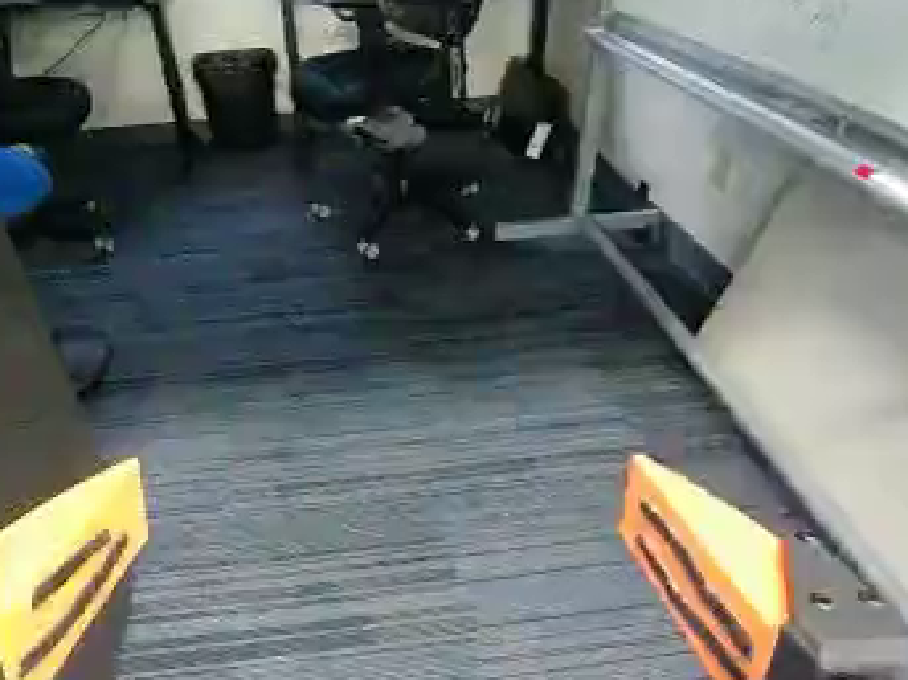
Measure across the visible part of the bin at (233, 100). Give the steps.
True span: about 30.6 cm
Edge pixels: (205, 100), (273, 100)
Span in the image = 273 - 205 = 68 px
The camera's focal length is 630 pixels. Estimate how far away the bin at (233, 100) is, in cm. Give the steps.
Distance = focal length * true span / span in the image = 630 * 30.6 / 68 = 283.5 cm
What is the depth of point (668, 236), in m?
2.017
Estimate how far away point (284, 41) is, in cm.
287.2
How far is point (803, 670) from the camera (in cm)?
10.9
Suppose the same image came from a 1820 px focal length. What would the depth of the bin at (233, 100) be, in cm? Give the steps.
Distance = focal length * true span / span in the image = 1820 * 30.6 / 68 = 819.0 cm
